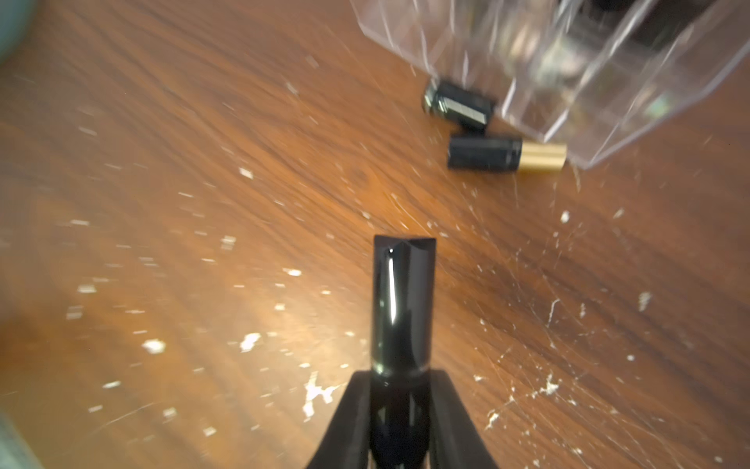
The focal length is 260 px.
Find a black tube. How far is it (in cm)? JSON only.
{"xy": [402, 432], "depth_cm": 7.8}
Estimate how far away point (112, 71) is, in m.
0.24
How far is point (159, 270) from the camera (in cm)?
20.9
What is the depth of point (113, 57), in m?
0.24
